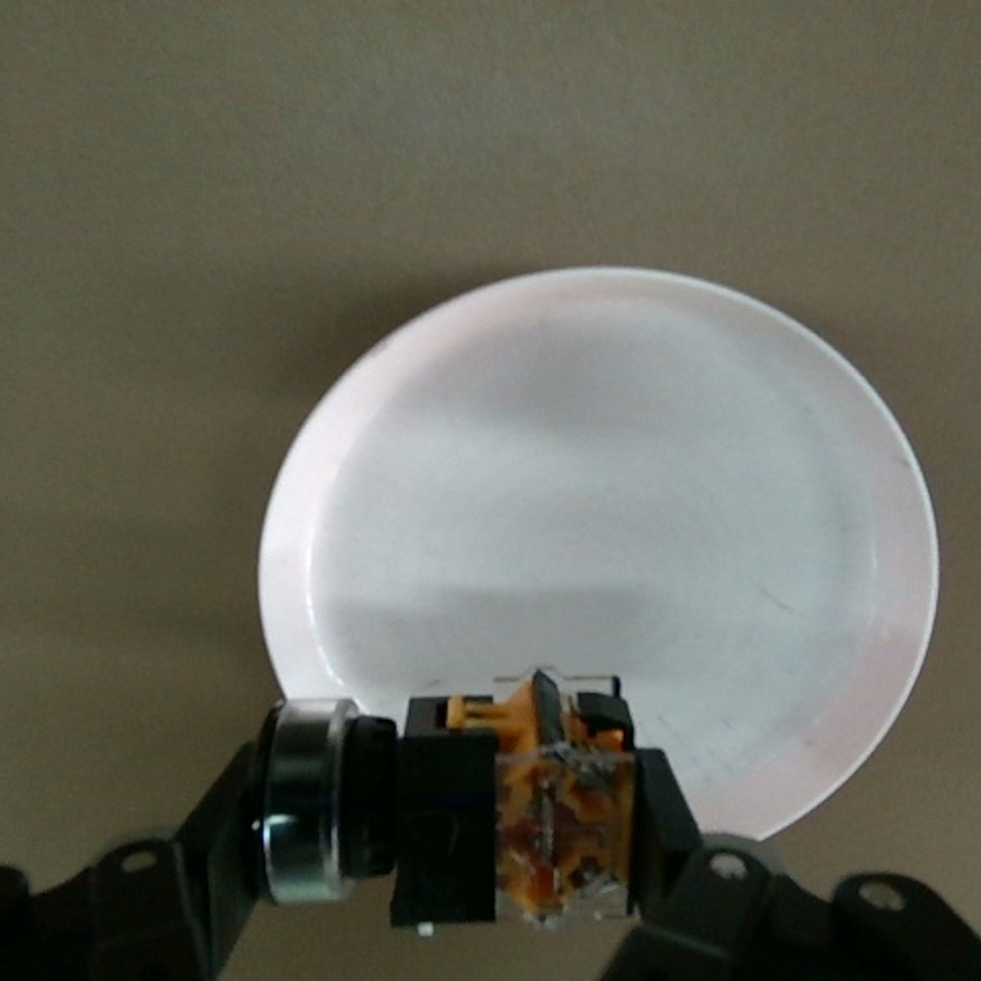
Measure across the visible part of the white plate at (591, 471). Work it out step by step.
True span ~ 17.6 cm
Opposite edges: (306, 428), (931, 626)
Span in the image = sqrt((931 - 306)**2 + (626 - 428)**2) = 656 px
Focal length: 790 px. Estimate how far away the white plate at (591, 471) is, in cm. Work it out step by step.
Distance from the camera = focal length * true span / span in the image = 790 * 17.6 / 656 = 21.2 cm
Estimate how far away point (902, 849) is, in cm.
26.5
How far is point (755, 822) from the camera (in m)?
0.245
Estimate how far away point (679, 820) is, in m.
0.125
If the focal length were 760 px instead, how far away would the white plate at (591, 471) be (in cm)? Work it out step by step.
Distance from the camera = focal length * true span / span in the image = 760 * 17.6 / 656 = 20.4 cm
